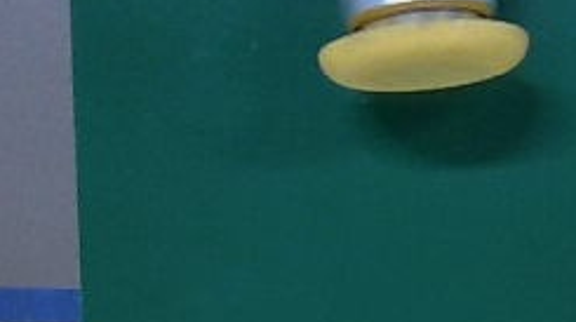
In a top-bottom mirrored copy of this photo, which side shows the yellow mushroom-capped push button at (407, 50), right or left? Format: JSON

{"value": "right"}

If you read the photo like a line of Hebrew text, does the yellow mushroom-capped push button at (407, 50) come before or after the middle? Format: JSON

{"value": "before"}

